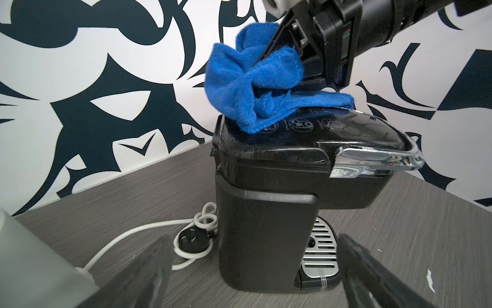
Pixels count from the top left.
**Say the depth of the blue cloth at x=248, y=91. In cm, please.**
approximately 13.0 cm

**To get the blue cloth straight ahead of the gripper, up or down in its camera view?**
up

